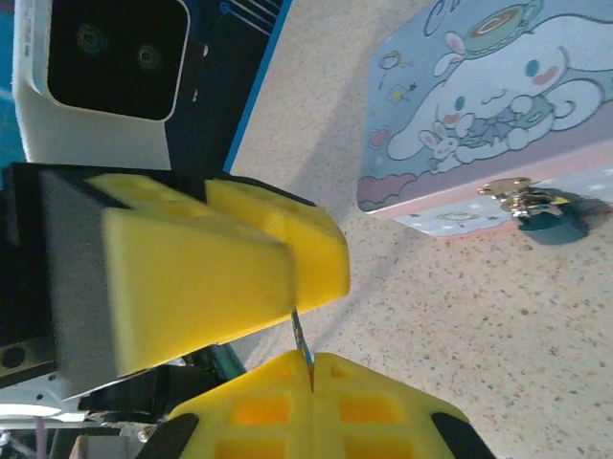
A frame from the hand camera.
is the camera less than 5 centimeters away from the spot at (305, 231)
=> No.
is the camera less than 10 centimeters away from the brass clasp at (512, 194)
=> No.
is the camera less than 30 centimeters away from the spot at (288, 128)
=> No.
is the camera less than 30 centimeters away from the spot at (317, 73)
=> No.
is the camera less than 20 centimeters away from the spot at (41, 320)
=> Yes.
is the camera less than 20 centimeters away from the spot at (34, 213)
=> Yes.
The spot at (33, 272) is less than 8 centimeters from camera, true?
=> No.
